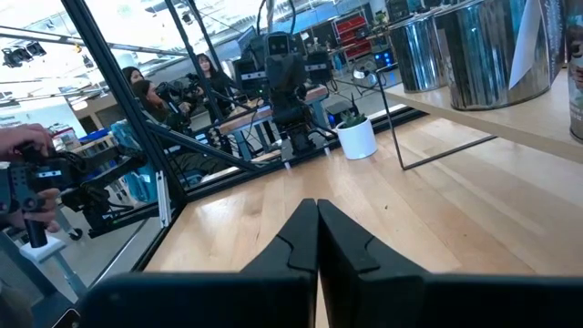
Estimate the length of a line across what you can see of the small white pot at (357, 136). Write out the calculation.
True size ≈ 7.2 cm
Edges: (341, 143), (374, 135)
Size in the image = √((374 − 341)² + (143 − 135)²) = 34 px
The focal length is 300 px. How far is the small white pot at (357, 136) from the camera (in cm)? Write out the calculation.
Distance from the camera = focal length × true size ÷ size in the image = 300 × 7.2 ÷ 34 = 63.5 cm
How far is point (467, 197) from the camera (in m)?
0.391
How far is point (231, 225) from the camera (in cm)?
57.4
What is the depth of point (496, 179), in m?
0.403
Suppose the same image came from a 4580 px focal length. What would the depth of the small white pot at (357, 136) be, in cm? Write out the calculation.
Distance from the camera = focal length × true size ÷ size in the image = 4580 × 7.2 ÷ 34 = 969.9 cm
